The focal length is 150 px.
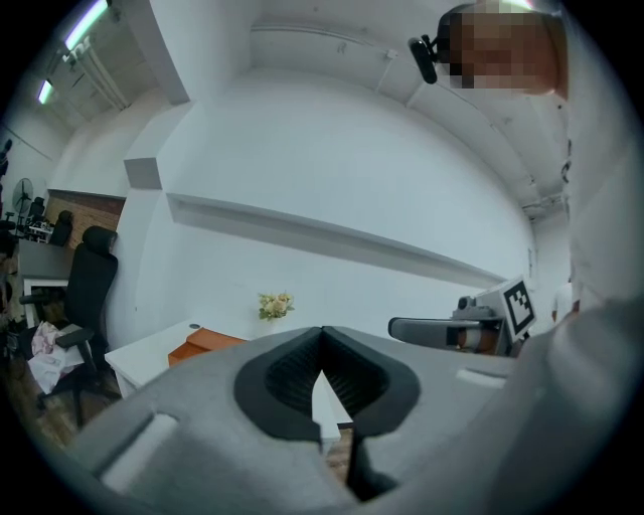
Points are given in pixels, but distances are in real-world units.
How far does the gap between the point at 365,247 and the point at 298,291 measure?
517 millimetres

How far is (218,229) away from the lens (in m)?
0.846

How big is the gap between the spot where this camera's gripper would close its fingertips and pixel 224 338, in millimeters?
731

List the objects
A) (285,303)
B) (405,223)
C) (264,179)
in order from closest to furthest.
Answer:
(285,303)
(264,179)
(405,223)

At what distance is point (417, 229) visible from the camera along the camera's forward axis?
35.61 inches

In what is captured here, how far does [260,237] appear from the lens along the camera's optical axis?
88.5cm

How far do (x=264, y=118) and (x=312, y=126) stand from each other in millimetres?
354

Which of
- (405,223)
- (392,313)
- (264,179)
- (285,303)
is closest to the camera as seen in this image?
(285,303)

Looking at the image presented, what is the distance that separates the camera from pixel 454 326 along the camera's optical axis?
11.4 cm

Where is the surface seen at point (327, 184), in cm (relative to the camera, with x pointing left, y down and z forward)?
(-3.1, -40.9, 83.0)

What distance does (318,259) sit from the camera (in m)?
0.931

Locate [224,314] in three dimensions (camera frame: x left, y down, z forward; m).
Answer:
(0.593, 0.362, 0.802)

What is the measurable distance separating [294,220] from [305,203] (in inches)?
5.11

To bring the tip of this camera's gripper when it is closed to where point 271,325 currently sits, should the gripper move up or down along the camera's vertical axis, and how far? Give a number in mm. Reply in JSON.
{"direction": "down", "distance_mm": 292}

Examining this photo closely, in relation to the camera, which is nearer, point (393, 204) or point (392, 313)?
point (393, 204)

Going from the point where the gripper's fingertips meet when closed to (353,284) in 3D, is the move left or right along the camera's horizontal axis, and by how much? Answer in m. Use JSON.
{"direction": "right", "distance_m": 0.194}

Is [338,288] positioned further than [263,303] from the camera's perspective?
Yes

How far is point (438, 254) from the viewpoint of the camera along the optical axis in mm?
943

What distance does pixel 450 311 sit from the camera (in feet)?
3.535

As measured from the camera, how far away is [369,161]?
0.907 metres

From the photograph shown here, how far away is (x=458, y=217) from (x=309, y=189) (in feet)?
4.056

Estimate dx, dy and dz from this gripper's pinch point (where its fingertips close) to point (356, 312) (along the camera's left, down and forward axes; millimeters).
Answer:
(-215, 318, 827)

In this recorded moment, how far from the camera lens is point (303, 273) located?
0.907m

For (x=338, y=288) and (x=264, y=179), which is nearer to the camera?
(x=264, y=179)

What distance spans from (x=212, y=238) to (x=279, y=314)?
0.635m

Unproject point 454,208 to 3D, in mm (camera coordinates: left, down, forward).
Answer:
(-1111, -392, 1013)

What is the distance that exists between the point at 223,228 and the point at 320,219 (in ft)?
2.002
